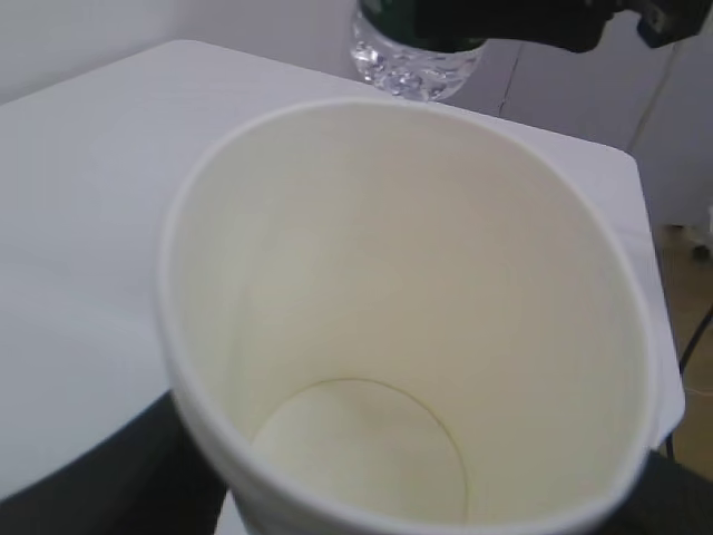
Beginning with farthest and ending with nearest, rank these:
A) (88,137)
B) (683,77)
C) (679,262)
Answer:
(679,262)
(683,77)
(88,137)

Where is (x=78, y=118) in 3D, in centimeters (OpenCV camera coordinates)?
(-24.9, -11.7, 49.4)

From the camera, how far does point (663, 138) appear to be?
5.726ft

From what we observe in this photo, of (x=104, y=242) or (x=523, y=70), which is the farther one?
(x=523, y=70)

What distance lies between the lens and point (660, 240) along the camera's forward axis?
2.006 metres

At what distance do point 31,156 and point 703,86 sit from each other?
180.3 centimetres

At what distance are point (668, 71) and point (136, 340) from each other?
1750 millimetres

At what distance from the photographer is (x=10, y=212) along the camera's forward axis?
0.371 metres

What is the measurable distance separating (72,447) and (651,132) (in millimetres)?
1870

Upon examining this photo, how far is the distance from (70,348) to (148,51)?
47.6cm

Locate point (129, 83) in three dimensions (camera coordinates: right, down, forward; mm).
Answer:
(-236, -173, 575)

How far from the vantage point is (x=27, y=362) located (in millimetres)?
277

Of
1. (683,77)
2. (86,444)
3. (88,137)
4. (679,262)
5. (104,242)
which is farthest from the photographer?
(679,262)

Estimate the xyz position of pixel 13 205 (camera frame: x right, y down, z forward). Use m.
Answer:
(-0.234, -0.030, 0.378)

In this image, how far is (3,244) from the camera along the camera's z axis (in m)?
0.344

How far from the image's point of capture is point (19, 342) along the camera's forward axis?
0.286 m

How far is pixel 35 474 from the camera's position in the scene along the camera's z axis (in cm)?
23.3

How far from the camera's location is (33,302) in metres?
0.310

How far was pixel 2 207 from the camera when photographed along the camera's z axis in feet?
1.225

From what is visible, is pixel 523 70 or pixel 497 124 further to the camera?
pixel 523 70

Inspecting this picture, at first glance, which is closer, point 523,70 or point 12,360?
point 12,360

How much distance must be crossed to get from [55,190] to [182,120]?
155 mm
